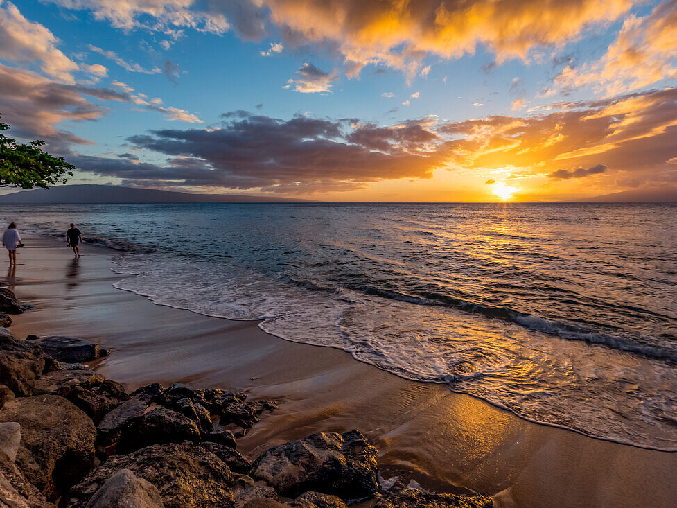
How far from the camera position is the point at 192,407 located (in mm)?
4073

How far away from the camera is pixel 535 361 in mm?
6752

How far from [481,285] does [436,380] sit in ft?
26.5

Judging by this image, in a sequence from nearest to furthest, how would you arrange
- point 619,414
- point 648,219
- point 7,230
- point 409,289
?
point 619,414 < point 409,289 < point 7,230 < point 648,219

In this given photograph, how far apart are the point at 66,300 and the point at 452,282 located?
45.1 feet

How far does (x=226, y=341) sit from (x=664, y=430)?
25.5 feet

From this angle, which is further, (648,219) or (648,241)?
(648,219)

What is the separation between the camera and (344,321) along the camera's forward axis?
8.96 metres

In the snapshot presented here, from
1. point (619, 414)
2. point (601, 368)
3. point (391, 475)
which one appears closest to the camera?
point (391, 475)

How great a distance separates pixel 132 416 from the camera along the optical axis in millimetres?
3750

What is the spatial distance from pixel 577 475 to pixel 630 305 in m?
9.00

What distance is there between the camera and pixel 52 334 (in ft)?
23.7

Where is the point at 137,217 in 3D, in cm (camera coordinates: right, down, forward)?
(-4403, -784, 6933)

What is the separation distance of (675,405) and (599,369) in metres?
1.22

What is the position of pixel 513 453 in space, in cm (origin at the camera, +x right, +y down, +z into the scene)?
(221, 252, 409)

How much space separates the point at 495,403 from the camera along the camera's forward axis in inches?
203

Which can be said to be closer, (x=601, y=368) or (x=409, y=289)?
(x=601, y=368)

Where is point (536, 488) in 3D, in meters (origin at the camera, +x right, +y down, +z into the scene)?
(2.18, 2.58, 3.58)

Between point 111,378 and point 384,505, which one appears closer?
point 384,505

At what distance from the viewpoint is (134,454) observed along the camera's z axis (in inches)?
119

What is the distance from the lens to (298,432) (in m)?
4.32

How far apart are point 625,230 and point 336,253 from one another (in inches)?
1393

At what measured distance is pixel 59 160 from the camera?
11237mm
